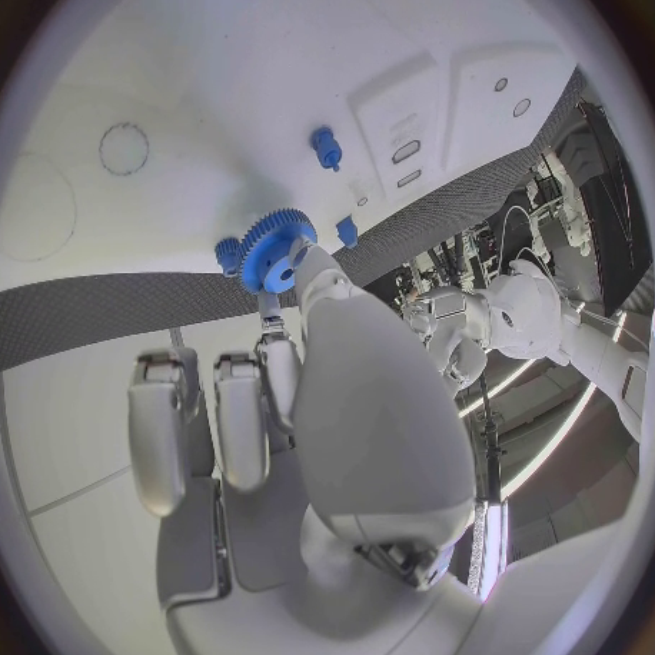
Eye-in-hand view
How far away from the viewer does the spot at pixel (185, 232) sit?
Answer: about 10.7 cm
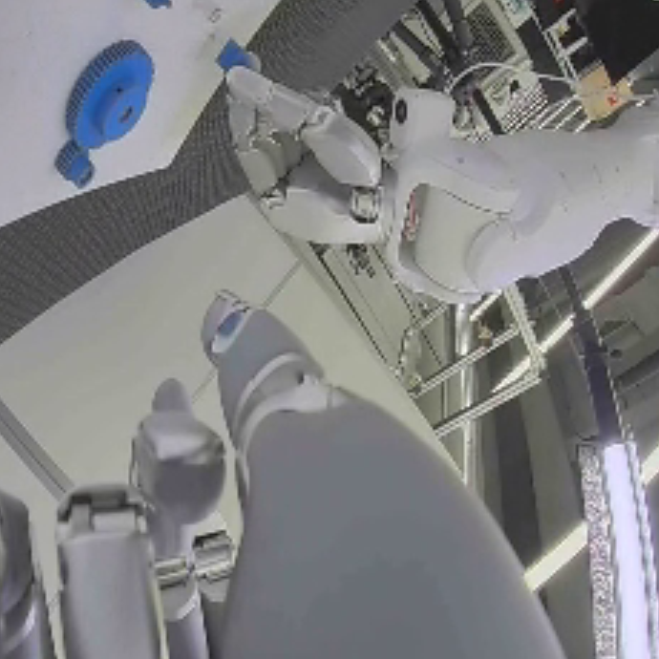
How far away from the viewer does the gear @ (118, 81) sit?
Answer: about 20.2 cm
